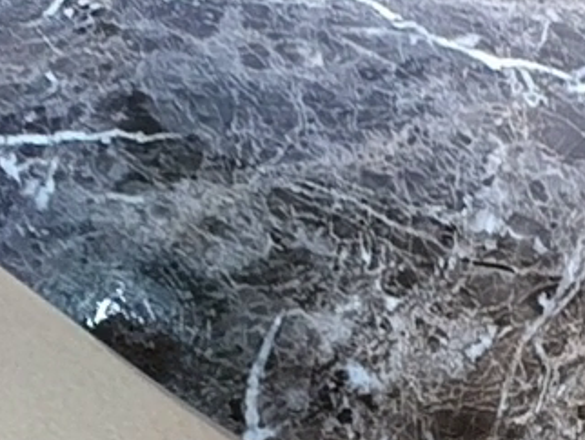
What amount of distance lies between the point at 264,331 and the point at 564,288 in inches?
4.67

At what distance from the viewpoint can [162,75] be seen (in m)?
0.295

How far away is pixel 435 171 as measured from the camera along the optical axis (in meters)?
0.257

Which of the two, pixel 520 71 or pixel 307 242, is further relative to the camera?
pixel 520 71

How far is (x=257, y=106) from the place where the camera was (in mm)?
280

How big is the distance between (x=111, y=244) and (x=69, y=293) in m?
0.027

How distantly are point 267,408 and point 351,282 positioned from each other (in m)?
0.057

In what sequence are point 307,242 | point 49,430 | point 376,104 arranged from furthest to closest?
point 376,104 → point 307,242 → point 49,430

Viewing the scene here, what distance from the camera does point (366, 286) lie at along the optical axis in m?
0.237

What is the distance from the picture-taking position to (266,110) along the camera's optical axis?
0.914 ft

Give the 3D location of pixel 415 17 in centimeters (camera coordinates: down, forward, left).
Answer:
(-10.0, 29.7, -6.3)

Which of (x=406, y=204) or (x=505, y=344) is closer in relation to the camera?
(x=505, y=344)

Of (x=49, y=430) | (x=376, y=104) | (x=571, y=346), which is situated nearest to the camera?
(x=49, y=430)

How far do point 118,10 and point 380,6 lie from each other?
141 millimetres

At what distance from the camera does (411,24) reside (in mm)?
295

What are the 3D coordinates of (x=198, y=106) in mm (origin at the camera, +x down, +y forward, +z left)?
(-53, 284, 43)

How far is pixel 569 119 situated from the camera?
263mm

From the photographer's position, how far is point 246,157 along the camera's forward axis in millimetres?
268

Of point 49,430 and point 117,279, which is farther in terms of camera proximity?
point 117,279

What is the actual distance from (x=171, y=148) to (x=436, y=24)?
0.143 m

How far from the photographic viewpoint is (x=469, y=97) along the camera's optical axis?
0.272m

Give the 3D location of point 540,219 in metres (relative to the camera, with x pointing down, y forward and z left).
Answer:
(-0.001, 0.243, -0.102)

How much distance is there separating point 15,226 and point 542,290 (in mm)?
227
